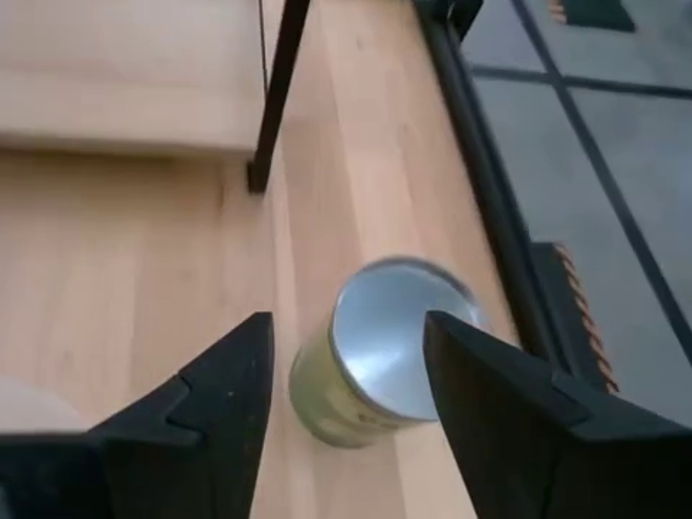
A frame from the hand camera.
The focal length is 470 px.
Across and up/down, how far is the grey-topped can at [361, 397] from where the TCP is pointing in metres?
right 0.007, down 0.054
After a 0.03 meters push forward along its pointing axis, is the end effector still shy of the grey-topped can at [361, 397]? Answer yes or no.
Yes
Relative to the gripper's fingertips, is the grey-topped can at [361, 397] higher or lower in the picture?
Lower
